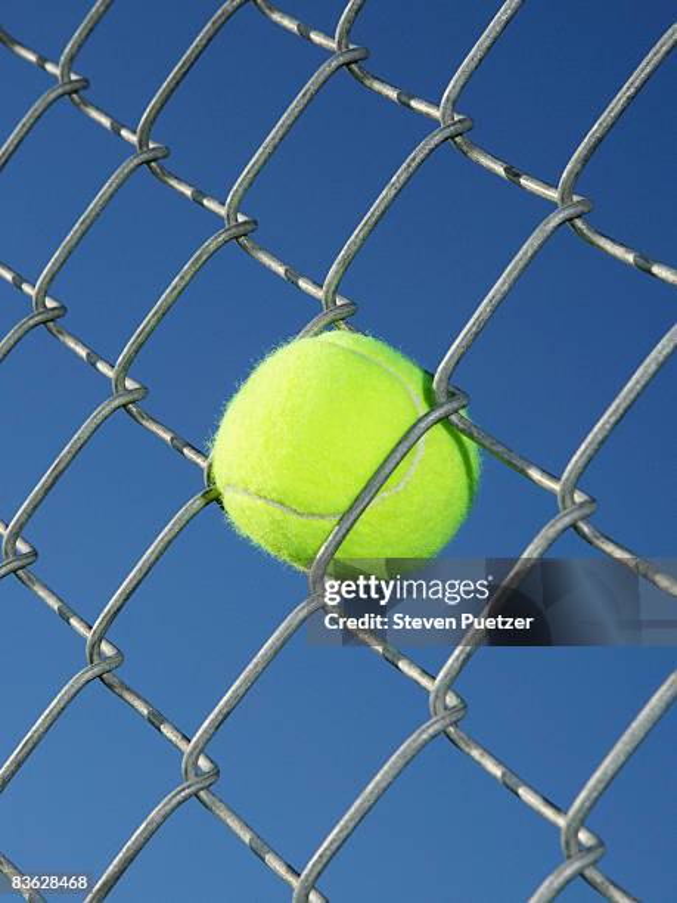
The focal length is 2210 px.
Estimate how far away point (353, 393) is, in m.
0.55
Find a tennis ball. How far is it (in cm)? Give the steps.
Pixel: (339, 452)
Endpoints: (221, 419), (472, 493)
Apparent size = sqrt((472 - 221)^2 + (493 - 419)^2) = 262 px
Actual size ≈ 6.6 cm
Distance from the camera = focal length * actual size / apparent size = 2210 * 6.6 / 262 = 55.7 cm
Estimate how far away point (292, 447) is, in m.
0.56
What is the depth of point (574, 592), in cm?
53.0
